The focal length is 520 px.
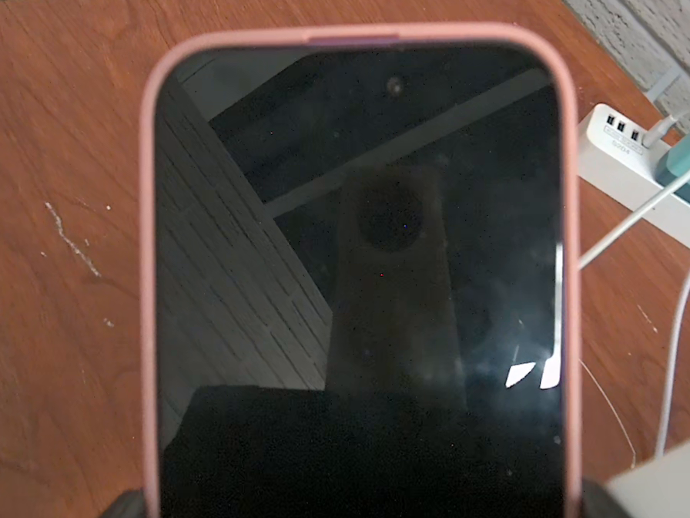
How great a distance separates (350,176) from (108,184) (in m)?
0.260

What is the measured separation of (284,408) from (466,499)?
1.23 inches

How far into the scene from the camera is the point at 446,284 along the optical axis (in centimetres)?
8.2

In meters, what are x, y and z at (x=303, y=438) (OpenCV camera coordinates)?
(-0.006, 0.026, 0.085)

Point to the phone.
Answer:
(354,256)

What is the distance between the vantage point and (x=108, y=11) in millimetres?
352

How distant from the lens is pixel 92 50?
33.6 cm

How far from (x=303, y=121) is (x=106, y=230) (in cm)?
24.1

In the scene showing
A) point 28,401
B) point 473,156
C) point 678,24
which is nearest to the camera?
point 473,156

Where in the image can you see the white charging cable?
(677, 325)

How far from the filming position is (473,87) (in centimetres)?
8.1

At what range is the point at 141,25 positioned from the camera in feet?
1.160

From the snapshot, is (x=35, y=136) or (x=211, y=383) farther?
(x=35, y=136)

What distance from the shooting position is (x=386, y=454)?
84 mm

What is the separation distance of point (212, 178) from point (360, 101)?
0.027 metres

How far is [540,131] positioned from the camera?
8.1 centimetres

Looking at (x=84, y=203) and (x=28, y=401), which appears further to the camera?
(x=84, y=203)

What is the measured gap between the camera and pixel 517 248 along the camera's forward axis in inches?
3.21

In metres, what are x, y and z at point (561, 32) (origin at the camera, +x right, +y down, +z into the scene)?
(0.206, -0.201, 0.467)
